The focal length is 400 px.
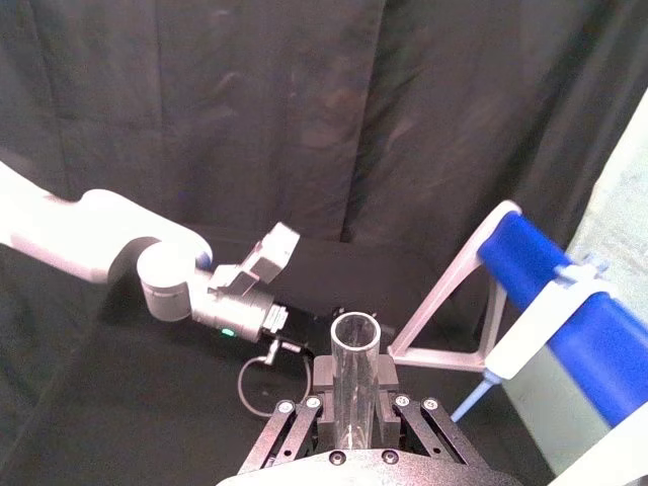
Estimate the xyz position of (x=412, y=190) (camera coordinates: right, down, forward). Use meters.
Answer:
(0.190, -0.113, 0.851)

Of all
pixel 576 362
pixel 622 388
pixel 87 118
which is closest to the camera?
pixel 622 388

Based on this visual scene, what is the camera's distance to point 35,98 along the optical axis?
0.738 meters

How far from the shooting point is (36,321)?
975mm

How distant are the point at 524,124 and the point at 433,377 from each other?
20.66 inches

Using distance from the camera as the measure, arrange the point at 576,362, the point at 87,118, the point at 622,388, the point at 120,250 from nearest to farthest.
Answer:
the point at 622,388 < the point at 576,362 < the point at 120,250 < the point at 87,118

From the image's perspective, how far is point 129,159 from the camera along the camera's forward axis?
795 mm

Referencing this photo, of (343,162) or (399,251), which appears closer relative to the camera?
(343,162)

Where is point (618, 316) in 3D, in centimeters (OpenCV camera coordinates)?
(23.6, 5.8, 31.6)

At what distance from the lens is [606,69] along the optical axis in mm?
711

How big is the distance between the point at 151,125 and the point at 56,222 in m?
0.389

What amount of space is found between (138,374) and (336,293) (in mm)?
361

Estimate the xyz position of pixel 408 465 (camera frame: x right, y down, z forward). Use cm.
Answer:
(2.5, 6.5, 11.6)

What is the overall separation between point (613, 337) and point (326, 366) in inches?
10.65

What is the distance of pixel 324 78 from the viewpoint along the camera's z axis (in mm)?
727

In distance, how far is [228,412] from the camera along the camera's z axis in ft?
1.564

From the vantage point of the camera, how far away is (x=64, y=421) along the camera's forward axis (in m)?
0.427

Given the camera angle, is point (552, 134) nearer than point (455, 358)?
No

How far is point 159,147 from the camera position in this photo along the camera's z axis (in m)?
0.783

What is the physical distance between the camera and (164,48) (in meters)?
0.699

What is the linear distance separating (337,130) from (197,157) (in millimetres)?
283

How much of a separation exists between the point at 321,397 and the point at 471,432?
45.7cm
